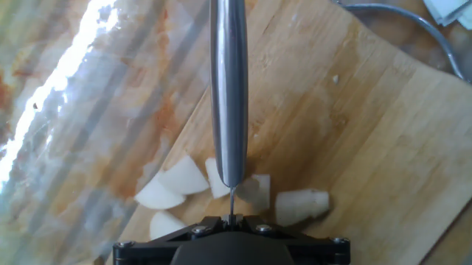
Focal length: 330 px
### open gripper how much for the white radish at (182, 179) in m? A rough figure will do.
0.03 meters

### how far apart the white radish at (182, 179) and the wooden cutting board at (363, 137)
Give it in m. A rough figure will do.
0.16 meters

